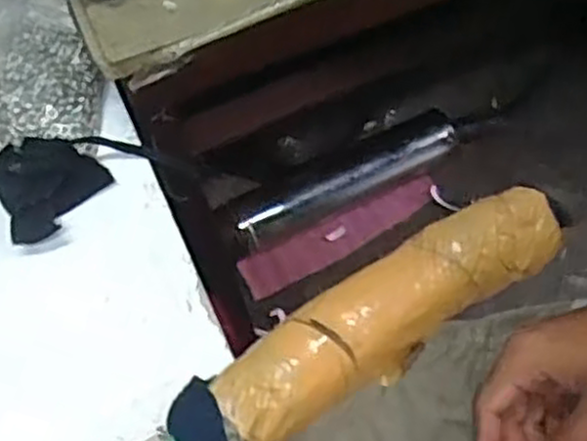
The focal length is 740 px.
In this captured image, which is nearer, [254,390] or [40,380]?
[254,390]

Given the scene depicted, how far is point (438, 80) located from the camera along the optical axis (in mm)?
1277

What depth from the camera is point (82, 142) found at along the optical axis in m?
0.566

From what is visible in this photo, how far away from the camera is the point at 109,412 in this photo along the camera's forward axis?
0.491m

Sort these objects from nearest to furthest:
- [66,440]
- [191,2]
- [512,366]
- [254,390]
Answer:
1. [254,390]
2. [512,366]
3. [66,440]
4. [191,2]

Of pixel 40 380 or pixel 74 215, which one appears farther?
pixel 74 215

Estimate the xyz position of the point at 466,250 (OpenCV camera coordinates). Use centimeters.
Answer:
(5.5, 0.9, 23.8)

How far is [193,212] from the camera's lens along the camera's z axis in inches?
48.33

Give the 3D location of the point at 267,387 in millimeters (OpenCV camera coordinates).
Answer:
(-8, 47, 220)

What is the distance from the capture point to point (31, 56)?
0.590 m

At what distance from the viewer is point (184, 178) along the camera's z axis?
1.260 m

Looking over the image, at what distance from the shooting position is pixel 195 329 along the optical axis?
1.671 ft

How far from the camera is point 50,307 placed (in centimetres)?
52.8

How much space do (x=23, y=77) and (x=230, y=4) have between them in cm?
18.0

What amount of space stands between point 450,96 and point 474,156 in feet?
0.386

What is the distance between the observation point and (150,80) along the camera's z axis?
1.731ft

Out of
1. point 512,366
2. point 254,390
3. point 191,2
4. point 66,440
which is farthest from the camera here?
point 191,2

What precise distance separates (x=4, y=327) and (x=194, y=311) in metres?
0.134

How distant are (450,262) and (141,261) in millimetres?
343

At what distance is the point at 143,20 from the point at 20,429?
289 millimetres

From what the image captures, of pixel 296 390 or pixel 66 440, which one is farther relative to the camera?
pixel 66 440

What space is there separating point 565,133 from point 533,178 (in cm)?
10.5

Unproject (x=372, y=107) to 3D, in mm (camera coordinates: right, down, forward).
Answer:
(141, -203, 1308)
